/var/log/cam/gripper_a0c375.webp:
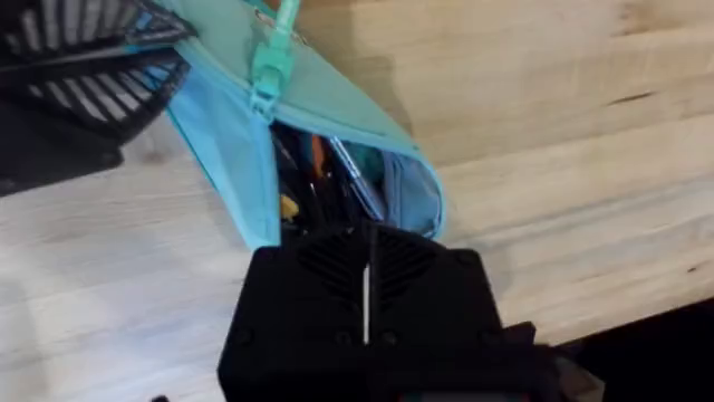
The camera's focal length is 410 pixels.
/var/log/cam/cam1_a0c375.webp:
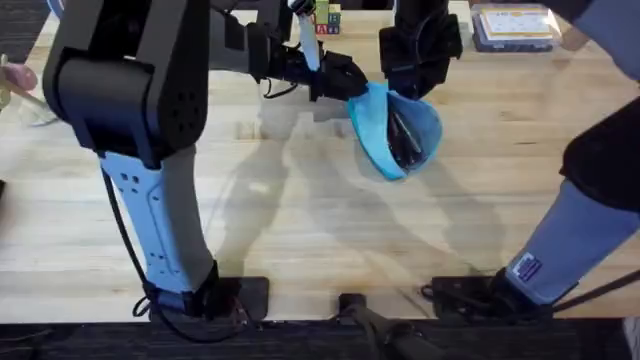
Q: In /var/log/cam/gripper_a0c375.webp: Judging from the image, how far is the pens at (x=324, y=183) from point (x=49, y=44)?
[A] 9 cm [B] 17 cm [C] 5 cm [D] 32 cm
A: B
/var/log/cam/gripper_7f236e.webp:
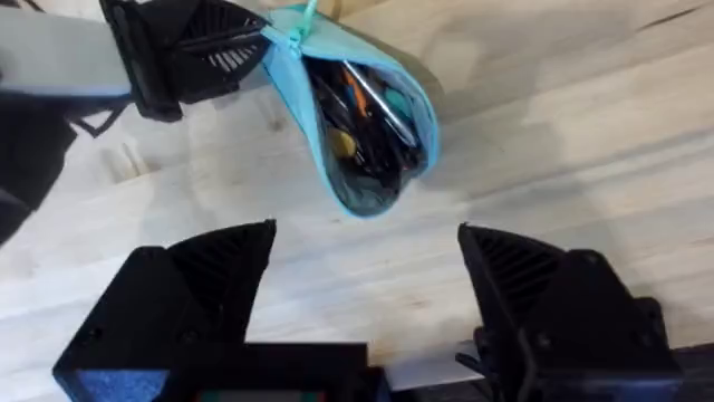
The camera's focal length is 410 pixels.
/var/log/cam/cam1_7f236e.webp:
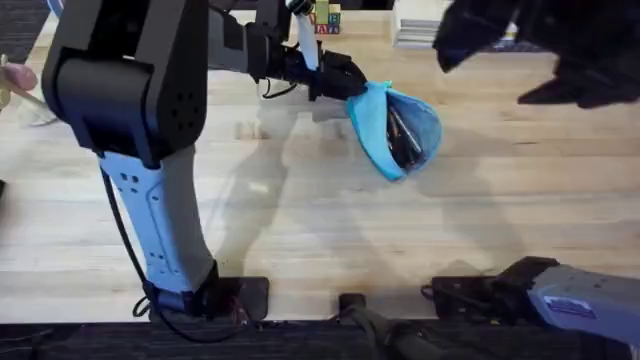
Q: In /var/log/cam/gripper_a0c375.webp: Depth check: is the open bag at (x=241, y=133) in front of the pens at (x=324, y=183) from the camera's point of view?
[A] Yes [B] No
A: A
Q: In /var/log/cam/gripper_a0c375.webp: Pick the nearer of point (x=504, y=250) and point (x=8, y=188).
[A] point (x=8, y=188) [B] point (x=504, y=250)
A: A
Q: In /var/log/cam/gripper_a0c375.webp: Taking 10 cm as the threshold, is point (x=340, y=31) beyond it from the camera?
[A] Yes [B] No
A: A
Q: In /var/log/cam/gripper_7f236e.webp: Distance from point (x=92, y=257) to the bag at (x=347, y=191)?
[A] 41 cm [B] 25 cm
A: A
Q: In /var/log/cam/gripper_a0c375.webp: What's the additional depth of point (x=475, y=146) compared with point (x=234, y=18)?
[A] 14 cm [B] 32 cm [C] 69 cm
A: A
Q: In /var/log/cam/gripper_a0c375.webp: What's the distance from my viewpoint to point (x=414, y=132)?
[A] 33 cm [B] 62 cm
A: A
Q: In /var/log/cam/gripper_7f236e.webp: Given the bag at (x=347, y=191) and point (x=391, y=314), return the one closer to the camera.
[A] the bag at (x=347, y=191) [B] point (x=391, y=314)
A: A
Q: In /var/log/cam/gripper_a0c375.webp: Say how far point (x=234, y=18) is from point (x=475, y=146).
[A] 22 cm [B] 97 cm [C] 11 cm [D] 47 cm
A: A
